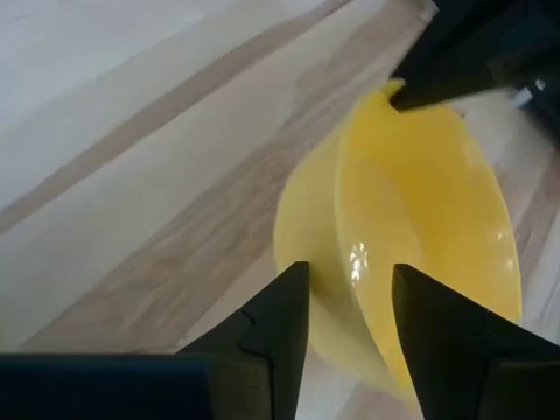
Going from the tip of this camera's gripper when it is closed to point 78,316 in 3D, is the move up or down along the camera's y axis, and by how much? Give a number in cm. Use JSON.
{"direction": "down", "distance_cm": 2.8}

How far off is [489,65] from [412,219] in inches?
2.63

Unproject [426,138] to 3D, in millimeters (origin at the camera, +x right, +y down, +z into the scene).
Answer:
(61, -30, 153)

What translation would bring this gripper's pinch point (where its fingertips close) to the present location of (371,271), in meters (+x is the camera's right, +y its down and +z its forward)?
(0.013, 0.003, 0.031)

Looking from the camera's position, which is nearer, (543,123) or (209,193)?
(209,193)

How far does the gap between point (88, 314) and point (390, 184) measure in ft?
0.483

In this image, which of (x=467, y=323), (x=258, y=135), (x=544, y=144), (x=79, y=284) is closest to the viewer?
(x=467, y=323)

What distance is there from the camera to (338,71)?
0.278 m

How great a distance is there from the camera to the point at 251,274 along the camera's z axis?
207 mm

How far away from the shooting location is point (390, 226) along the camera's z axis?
0.498 ft

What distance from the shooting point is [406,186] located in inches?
6.31

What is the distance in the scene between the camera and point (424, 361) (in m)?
0.079

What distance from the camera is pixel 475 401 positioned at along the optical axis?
5.9cm

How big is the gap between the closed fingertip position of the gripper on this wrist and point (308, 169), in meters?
0.036

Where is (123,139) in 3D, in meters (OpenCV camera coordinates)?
(-0.084, -0.038, 0.212)

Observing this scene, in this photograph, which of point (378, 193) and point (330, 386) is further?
point (330, 386)

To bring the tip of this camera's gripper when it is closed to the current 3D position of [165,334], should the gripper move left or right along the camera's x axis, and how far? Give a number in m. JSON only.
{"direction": "left", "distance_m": 0.075}

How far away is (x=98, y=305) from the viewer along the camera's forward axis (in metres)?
0.182

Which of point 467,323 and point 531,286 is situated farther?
point 531,286

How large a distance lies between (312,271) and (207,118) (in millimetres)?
156

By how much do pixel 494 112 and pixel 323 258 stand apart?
300mm

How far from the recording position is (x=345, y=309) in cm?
9.6

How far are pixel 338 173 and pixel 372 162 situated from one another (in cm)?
5.9

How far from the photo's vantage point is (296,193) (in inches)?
4.71

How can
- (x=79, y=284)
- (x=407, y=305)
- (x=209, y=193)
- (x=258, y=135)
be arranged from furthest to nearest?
1. (x=258, y=135)
2. (x=209, y=193)
3. (x=79, y=284)
4. (x=407, y=305)

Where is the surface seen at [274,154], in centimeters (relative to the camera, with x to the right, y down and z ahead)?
(-0.3, -3.4, 23.7)

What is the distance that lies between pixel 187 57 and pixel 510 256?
0.212 meters
